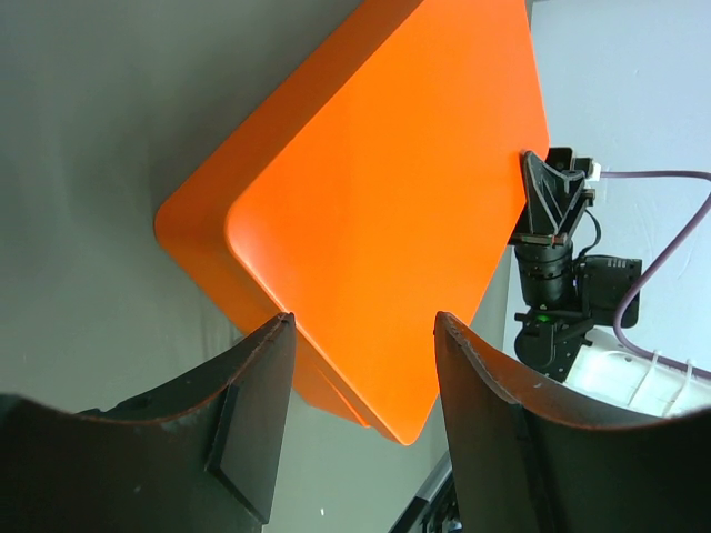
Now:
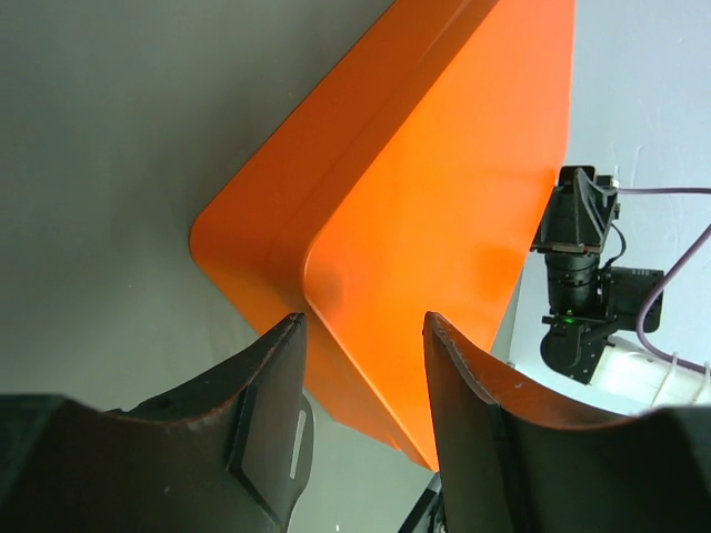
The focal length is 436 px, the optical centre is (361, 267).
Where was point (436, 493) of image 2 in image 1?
[427, 502]
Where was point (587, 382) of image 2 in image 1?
[562, 381]
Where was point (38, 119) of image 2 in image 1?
[71, 111]
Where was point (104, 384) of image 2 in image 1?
[111, 326]
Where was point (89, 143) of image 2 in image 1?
[107, 132]
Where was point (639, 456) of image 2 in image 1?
on the gripper
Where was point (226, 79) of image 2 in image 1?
[213, 91]
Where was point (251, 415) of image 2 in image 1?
on the gripper
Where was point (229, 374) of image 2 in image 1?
on the gripper
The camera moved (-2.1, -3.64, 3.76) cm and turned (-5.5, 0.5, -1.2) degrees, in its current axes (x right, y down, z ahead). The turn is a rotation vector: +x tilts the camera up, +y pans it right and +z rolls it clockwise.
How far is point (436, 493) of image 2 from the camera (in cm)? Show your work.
Match in image 1: (427, 502)
Lens distortion: small
Without the rotation = (427, 502) rotated by (5.5, -0.5, 1.2) degrees = (416, 451)
Parallax in y = 451 - 493 = -42 px
Pixels from centre = 451 - 267 = 184 px
Depth = (focal length · move down - pixels from centre · move ahead) / parallax = (436 · (-3.64) - 184 · 3.76) / (-42) = (-1587.04 - 691.84) / (-42) = -2278.88 / (-42) = 54.3 cm
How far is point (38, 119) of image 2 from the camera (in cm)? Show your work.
Match in image 1: (71, 111)
Lens distortion: small
Without the rotation = (71, 111) rotated by (5.5, -0.5, 1.2) degrees = (57, 54)
Parallax in y = 54 - 119 = -65 px
Pixels from centre = 54 - 267 = -213 px
Depth = (focal length · move down - pixels from centre · move ahead) / parallax = (436 · (-3.64) - (-213) · 3.76) / (-65) = (-1587.04 - (-800.88)) / (-65) = -786.16 / (-65) = 12.1 cm
